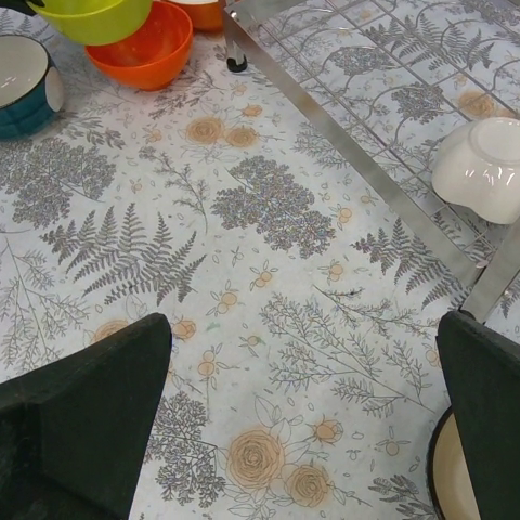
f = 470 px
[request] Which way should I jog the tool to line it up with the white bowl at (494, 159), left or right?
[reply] right
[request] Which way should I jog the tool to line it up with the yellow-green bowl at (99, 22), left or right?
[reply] left
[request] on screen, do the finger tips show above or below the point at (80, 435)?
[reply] above
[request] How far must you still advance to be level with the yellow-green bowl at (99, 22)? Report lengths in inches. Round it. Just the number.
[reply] 13
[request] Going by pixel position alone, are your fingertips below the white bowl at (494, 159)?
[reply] yes
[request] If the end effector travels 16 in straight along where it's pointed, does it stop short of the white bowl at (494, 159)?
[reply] no
